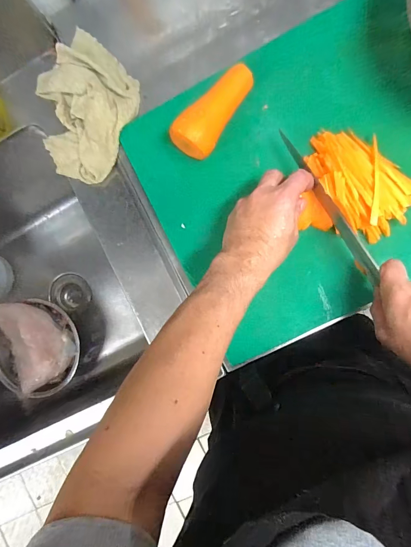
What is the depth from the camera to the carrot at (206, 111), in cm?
42.2
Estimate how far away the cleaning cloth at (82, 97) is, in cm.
49.1
